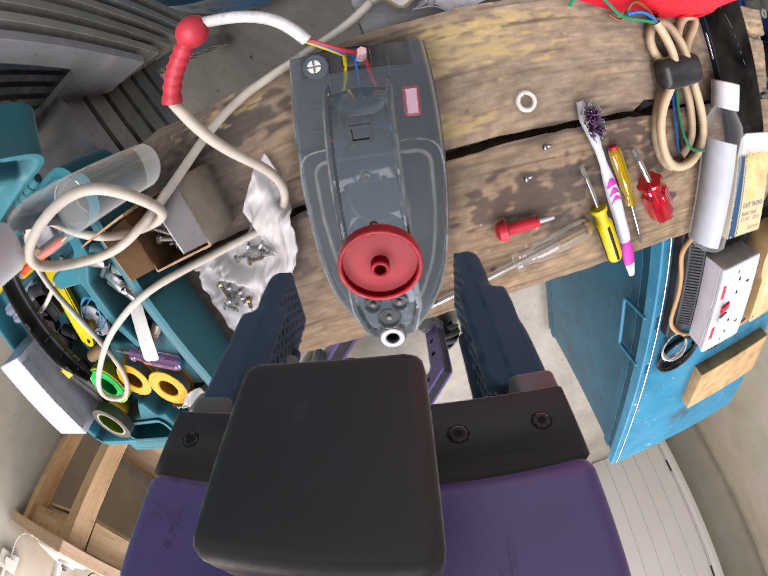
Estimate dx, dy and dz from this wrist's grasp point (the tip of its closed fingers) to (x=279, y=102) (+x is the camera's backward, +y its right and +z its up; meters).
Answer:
(-0.050, -0.067, 0.127)

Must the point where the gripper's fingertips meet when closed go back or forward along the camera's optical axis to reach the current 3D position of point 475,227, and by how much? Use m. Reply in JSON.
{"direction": "forward", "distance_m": 0.104}

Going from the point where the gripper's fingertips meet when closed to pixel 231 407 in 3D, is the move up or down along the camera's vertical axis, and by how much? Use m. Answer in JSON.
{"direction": "down", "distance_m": 0.034}

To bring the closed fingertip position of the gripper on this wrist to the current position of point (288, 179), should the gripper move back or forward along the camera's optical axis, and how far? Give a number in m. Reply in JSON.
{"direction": "forward", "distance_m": 0.081}

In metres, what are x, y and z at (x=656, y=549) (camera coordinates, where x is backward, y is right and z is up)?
(-1.128, 1.530, -1.468)

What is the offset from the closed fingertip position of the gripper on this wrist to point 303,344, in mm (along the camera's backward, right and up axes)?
(-168, -73, -54)

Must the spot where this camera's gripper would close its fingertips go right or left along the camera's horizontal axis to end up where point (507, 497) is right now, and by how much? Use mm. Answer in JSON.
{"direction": "right", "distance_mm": 25}

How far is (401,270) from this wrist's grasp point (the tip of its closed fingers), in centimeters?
2.4

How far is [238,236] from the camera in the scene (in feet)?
0.897

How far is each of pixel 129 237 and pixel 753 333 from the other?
38.78 inches

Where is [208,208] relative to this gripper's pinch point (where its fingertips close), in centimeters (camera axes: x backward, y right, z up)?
(-6.2, -12.0, 5.6)

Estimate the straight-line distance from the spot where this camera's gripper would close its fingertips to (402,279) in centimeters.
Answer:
2.6

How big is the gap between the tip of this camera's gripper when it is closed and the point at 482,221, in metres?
0.139

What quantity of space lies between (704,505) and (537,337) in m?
1.870

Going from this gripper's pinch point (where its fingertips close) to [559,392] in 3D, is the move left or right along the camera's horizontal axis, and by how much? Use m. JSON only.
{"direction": "right", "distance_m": 0.043}

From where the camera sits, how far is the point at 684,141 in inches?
8.25

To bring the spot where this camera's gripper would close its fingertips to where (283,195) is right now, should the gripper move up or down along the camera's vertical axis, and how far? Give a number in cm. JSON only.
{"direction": "up", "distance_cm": 6.3}

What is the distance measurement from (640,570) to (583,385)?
5.059 feet

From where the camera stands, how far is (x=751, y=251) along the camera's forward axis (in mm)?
271

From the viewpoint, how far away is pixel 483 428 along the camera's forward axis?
65 millimetres
